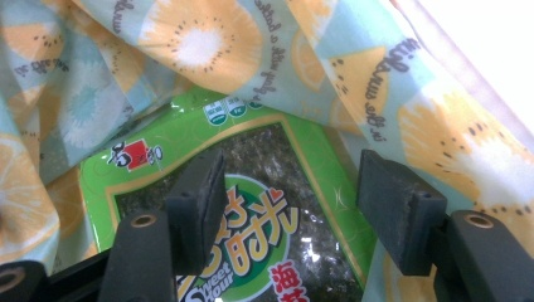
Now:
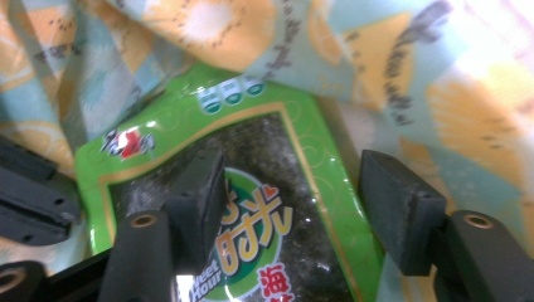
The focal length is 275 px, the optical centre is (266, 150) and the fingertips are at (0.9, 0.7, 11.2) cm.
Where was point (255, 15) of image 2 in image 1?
[243, 43]
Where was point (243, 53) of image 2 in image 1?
[233, 78]
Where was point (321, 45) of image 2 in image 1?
[303, 73]
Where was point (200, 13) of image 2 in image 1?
[193, 39]
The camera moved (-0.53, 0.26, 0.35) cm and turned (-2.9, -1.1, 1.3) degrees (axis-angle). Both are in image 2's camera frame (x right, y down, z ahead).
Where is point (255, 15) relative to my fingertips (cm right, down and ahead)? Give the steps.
Match in image 1: (243, 43)
Lens distortion: small
With the camera's turn undone = (243, 43) rotated by (2.9, 1.1, -1.3) degrees = (245, 27)
Disparity in y = 27 - 15 = 12 px
Pixels from centre = 27 - 150 = -123 px
Depth = (focal length × move down - pixels from centre × move ahead) / disparity = (275 × 0.26 - (-123) × 0.35) / 12 = (71.5 - (-43.05)) / 12 = 114.55 / 12 = 9.5 cm
Right of the camera = (x - centre x) × depth / focal length = (255 - 266) × 9.5 / 275 = -0.4 cm
Down from the camera = (y - centre y) × depth / focal length = (15 - 150) × 9.5 / 275 = -4.7 cm
From the fingertips = (right, down, depth) - fingertips = (-0.4, -4.7, 9.5) - (0.9, 0.7, 11.2) = (-1.3, -5.4, -1.7) cm
Between the fingers? no
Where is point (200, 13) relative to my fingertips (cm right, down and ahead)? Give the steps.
Match in image 1: (193, 39)
Lens distortion: small
With the camera's turn undone = (193, 39) rotated by (2.9, 1.1, -1.3) degrees = (194, 25)
Disparity in y = 25 - 13 = 12 px
Pixels from centre = 25 - 150 = -125 px
Depth = (focal length × move down - pixels from centre × move ahead) / disparity = (275 × 0.26 - (-125) × 0.35) / 12 = (71.5 - (-43.75)) / 12 = 115.25 / 12 = 9.6 cm
Right of the camera = (x - centre x) × depth / focal length = (200 - 266) × 9.6 / 275 = -2.3 cm
Down from the camera = (y - centre y) × depth / focal length = (13 - 150) × 9.6 / 275 = -4.8 cm
From the fingertips = (right, down, depth) - fingertips = (-2.3, -4.8, 9.6) - (0.9, 0.7, 11.2) = (-3.2, -5.5, -1.6) cm
Between the fingers? no
